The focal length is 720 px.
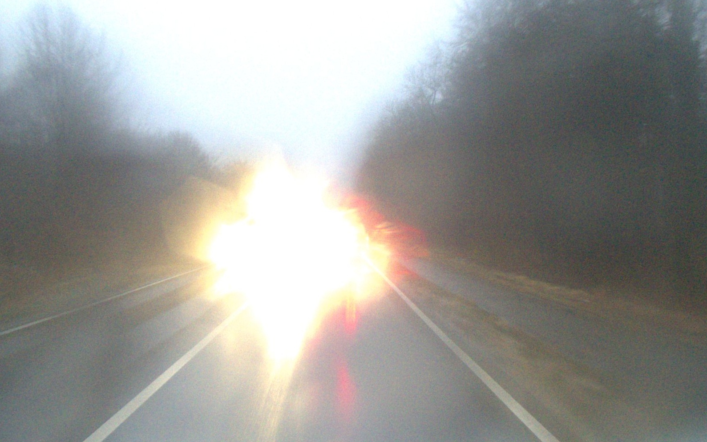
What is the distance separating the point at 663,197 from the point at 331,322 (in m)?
10.3

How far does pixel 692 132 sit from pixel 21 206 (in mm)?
24348

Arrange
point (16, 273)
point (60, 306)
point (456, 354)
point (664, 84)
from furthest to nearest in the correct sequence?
point (16, 273) > point (664, 84) > point (60, 306) > point (456, 354)

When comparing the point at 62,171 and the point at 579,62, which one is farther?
the point at 62,171

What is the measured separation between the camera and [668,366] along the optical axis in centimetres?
831

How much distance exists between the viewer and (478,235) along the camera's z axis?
157ft

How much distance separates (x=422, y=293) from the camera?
54.9 ft

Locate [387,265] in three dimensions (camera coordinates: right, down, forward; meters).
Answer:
(1.00, 1.27, 21.32)

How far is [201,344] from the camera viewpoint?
9127 millimetres

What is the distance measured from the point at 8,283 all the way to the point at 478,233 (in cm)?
3156

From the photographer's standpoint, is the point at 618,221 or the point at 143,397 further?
the point at 618,221

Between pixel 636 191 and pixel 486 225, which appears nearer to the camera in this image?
pixel 636 191

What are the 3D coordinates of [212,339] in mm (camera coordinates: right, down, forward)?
(-1919, 1544, 9791)

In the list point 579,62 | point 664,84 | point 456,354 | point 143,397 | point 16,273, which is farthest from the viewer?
point 16,273

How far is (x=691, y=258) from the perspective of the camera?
23253 mm

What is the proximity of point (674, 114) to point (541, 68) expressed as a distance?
5935mm

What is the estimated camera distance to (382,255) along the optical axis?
21.5 meters

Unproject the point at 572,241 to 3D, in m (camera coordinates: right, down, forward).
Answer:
(8.82, 0.79, 29.07)

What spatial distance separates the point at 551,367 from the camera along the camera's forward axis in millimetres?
8115

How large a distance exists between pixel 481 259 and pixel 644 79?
23932mm

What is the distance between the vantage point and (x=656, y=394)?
675 cm

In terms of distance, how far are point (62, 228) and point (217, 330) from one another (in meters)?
21.6

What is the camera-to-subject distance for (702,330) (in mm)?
12077
